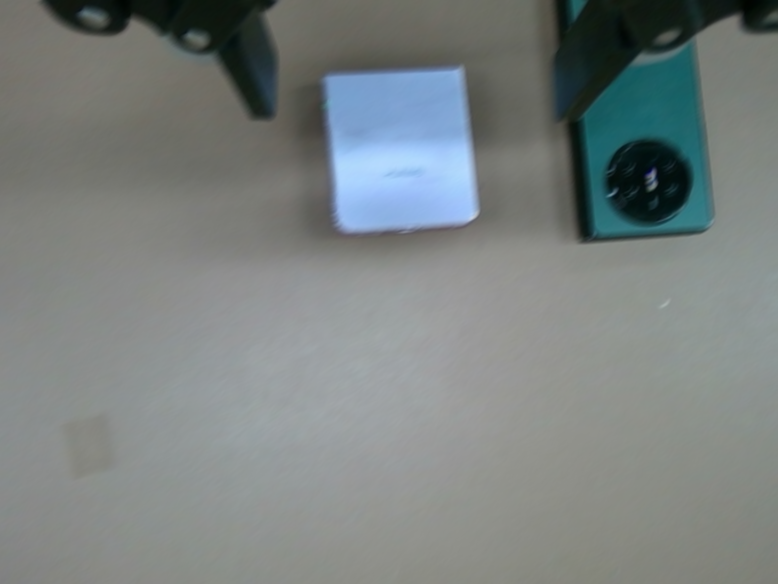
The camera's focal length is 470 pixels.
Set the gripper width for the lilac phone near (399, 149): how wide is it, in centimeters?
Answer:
7.5
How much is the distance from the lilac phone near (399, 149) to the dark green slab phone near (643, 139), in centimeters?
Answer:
13.4
